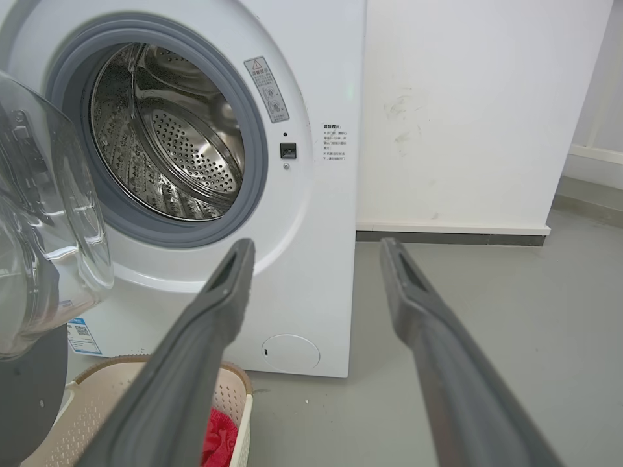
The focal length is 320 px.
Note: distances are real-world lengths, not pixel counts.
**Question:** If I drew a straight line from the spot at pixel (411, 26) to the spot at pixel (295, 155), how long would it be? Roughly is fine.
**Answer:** 636 mm

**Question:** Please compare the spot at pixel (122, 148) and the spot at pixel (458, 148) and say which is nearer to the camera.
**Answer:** the spot at pixel (122, 148)

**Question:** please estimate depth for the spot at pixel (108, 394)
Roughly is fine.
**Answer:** 547 mm

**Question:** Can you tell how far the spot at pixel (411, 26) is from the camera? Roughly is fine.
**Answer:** 827 mm

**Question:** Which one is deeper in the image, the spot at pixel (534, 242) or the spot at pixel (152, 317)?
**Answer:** the spot at pixel (534, 242)

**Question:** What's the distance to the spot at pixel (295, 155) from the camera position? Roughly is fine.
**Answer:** 450 mm

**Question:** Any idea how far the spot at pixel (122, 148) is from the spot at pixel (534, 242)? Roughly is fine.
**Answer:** 1272 mm

